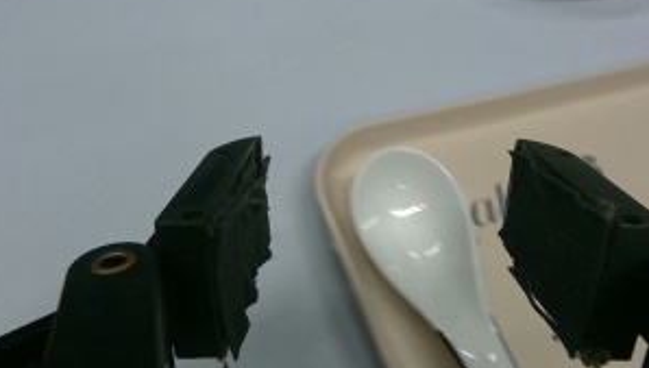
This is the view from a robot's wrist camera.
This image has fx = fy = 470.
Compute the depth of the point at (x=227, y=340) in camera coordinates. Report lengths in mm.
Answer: 77mm, roughly.
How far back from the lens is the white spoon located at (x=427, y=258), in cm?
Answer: Its depth is about 17.1cm.
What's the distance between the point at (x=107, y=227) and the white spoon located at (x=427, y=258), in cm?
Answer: Roughly 12.2cm.
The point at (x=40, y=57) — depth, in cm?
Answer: Approximately 24.7cm.
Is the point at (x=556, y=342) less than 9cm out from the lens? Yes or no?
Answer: no
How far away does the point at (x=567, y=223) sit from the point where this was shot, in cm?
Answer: It's roughly 7.9cm from the lens.
